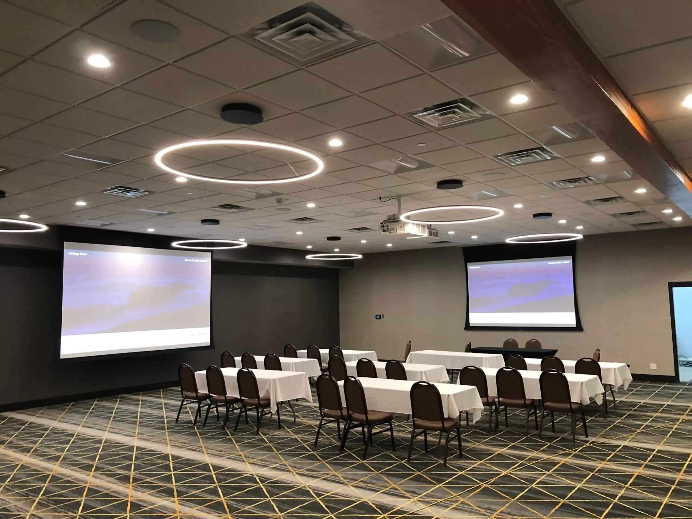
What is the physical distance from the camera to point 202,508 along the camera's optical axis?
4945 millimetres

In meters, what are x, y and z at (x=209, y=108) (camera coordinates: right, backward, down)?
(-1.21, -4.58, -1.33)

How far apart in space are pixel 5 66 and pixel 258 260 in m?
11.6

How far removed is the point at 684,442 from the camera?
23.4ft

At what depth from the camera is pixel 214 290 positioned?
15.0 metres

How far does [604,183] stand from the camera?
25.6 ft

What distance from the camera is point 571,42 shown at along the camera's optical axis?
3357 mm

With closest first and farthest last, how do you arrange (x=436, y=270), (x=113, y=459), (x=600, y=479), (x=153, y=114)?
(x=153, y=114)
(x=600, y=479)
(x=113, y=459)
(x=436, y=270)

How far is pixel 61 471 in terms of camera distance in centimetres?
624

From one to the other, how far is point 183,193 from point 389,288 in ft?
35.9

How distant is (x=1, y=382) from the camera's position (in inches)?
419

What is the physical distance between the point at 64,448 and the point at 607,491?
22.9 ft

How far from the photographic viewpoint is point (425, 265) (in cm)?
1720

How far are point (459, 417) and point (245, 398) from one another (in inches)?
144

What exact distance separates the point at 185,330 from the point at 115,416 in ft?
12.3

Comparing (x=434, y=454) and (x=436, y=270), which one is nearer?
(x=434, y=454)

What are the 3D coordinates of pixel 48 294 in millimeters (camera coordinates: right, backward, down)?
(-6653, -11570, 782)

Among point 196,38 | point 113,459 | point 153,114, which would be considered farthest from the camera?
point 113,459

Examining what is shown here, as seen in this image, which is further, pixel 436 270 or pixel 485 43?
pixel 436 270

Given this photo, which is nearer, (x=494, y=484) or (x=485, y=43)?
(x=485, y=43)

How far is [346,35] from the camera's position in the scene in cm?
339

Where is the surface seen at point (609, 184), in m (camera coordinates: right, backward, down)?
(4.01, -7.88, -1.14)

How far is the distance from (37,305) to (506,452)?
33.2 ft
